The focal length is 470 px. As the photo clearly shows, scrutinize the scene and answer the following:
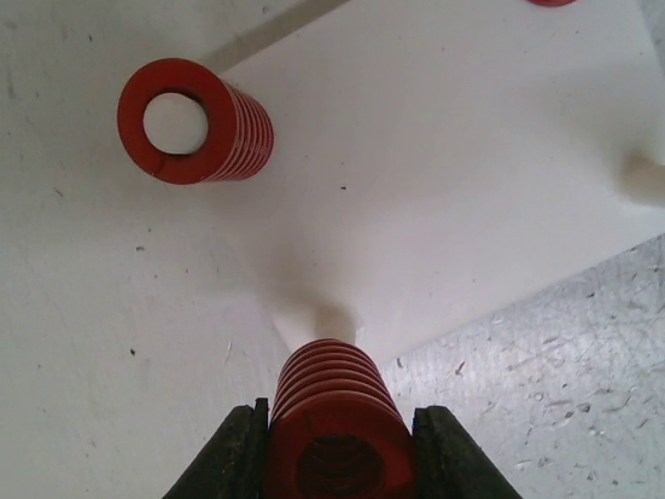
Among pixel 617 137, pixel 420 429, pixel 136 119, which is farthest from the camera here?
pixel 617 137

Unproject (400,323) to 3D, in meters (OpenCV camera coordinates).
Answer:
(0.026, 0.028, 0.177)

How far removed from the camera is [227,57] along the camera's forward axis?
0.173 metres

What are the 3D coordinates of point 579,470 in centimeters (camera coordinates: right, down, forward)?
(10.8, 9.6, 19.7)

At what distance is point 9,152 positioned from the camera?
184 millimetres

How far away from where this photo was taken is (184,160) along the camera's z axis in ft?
0.382

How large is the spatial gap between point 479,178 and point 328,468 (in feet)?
0.373

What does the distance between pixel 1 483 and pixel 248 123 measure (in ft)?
0.668

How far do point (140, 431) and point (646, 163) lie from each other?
0.734 ft

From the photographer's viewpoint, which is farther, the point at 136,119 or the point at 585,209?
the point at 585,209

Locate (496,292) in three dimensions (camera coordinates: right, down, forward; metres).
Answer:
(0.061, 0.016, 0.173)

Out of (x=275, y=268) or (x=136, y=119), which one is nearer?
(x=136, y=119)

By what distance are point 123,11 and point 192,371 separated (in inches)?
5.48

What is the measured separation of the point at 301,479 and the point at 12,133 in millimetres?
175

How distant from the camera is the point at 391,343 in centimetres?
18.2

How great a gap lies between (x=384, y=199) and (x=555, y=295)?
0.265 feet

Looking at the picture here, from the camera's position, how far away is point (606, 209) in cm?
16.4

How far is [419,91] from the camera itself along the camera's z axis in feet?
0.527

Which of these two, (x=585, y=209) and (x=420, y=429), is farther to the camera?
(x=585, y=209)

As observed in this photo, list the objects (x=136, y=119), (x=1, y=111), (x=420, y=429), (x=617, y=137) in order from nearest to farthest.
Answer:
(x=420, y=429), (x=136, y=119), (x=617, y=137), (x=1, y=111)

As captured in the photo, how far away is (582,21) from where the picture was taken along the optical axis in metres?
0.155

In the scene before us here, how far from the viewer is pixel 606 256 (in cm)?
17.1

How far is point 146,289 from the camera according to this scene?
0.624ft
